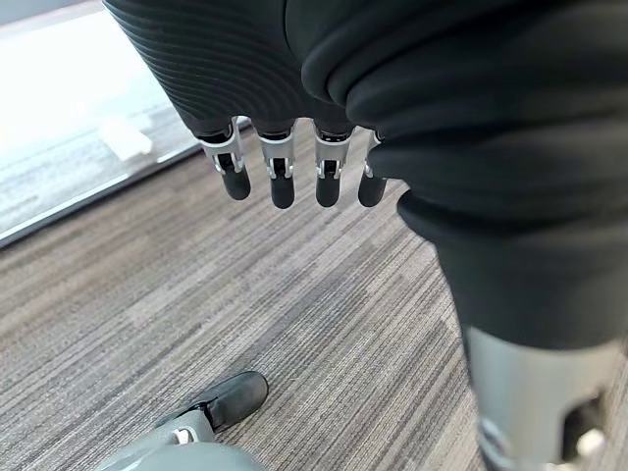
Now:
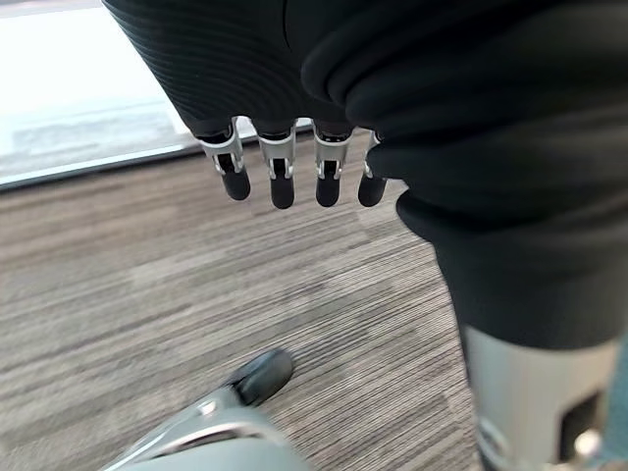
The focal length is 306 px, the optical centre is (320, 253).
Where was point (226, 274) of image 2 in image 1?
[223, 285]
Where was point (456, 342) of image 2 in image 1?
[443, 276]
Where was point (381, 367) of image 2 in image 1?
[391, 318]
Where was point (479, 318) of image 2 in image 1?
on the gripper
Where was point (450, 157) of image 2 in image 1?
on the gripper
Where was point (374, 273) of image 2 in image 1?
[357, 240]
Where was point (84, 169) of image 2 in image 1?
[28, 226]
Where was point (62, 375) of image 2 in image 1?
[97, 438]
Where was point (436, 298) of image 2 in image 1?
[415, 245]
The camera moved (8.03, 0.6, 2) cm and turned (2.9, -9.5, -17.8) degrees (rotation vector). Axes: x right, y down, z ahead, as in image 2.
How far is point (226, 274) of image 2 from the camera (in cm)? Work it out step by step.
Match in image 1: (223, 285)
Lens distortion: small
With the camera's turn undone = (223, 285) rotated by (-2.9, 9.5, 17.8) degrees = (268, 276)
Disparity in x = 268 - 226 = 42 px
Pixels from centre = 268 - 320 = -52 px
Depth = (focal length × move right - pixels from centre × move ahead) / disparity = (306 × 8.03 - (-52) × 2) / 42 = (2457.18 - (-104)) / 42 = 2561.18 / 42 = 61.0 cm
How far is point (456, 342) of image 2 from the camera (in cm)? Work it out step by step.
Match in image 1: (443, 276)
Lens distortion: small
With the camera's turn undone = (443, 276) rotated by (-2.9, 9.5, 17.8) degrees = (490, 342)
Disparity in x = 490 - 456 = 34 px
Pixels from centre = 490 - 320 = 170 px
Depth = (focal length × move right - pixels from centre × move ahead) / disparity = (306 × 8.03 - 170 × 2) / 34 = (2457.18 - 340) / 34 = 2117.18 / 34 = 62.3 cm
